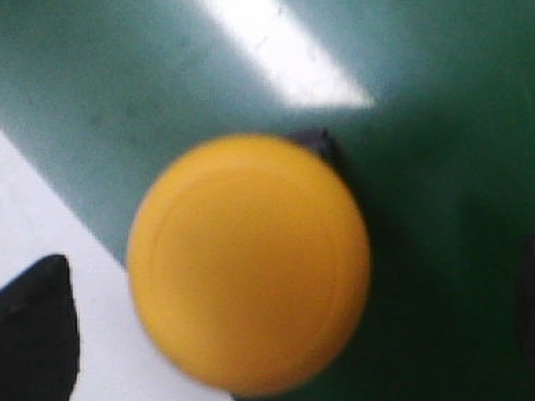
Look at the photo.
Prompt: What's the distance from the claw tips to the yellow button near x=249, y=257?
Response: 2 cm

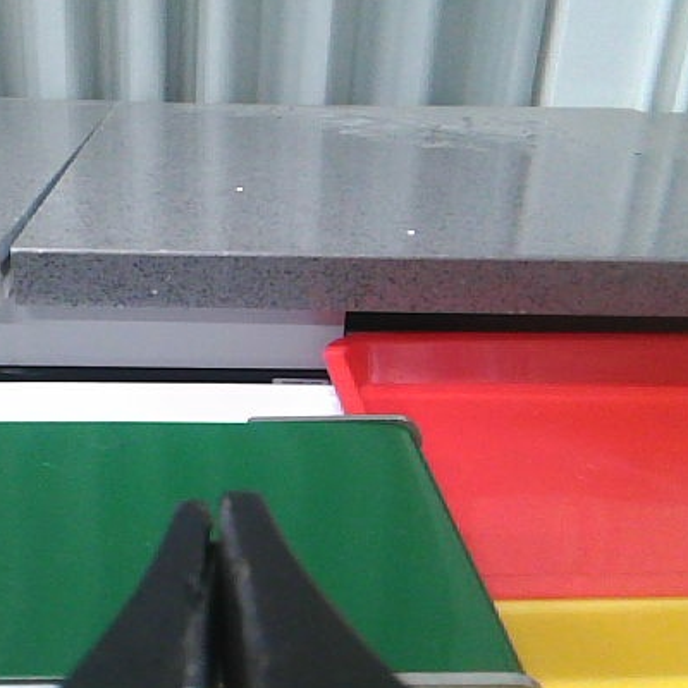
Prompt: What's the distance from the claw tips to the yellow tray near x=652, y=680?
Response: 28 cm

